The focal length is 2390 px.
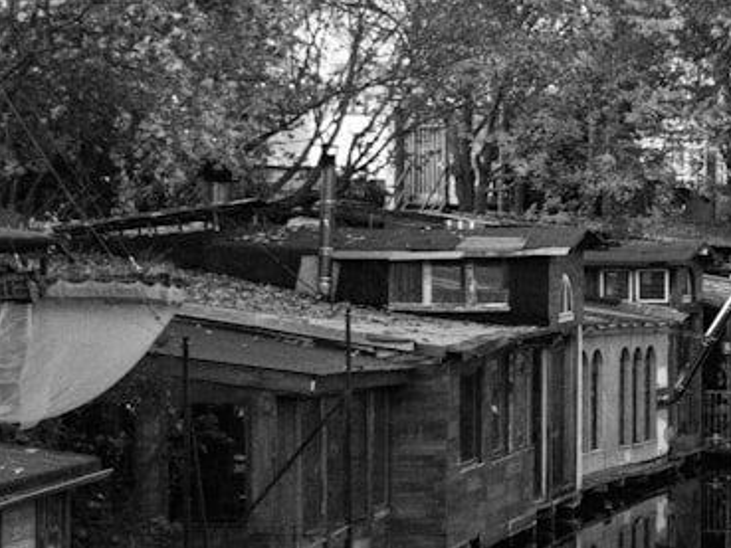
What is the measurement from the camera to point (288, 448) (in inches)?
1134

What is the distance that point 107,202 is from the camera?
143 ft

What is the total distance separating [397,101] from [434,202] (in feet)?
44.5

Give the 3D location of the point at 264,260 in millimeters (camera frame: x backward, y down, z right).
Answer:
(-37903, -215, -1593)

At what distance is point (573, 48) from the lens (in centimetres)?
5688

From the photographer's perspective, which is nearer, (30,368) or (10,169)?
(30,368)

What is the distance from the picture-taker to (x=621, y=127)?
63.3m

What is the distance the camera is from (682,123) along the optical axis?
6428cm

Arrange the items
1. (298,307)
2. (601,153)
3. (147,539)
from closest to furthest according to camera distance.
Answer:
(147,539)
(298,307)
(601,153)

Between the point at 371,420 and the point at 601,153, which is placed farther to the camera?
the point at 601,153

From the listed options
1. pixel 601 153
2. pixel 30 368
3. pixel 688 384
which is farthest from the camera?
pixel 601 153

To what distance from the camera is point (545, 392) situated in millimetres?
38264

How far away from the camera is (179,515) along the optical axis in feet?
92.4

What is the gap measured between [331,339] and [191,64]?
26.4ft

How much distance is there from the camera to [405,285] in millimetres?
37337

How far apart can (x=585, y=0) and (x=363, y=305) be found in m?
24.1

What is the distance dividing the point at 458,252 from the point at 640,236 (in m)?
25.0

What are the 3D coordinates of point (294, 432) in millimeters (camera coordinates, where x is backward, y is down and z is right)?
(-28966, 1924, -866)

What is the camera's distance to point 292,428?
94.9 feet

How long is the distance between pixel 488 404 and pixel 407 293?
145 inches

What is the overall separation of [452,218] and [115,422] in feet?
52.6

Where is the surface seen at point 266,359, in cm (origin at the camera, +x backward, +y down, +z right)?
(-2811, 100, -116)

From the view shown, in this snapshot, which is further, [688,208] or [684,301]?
[688,208]
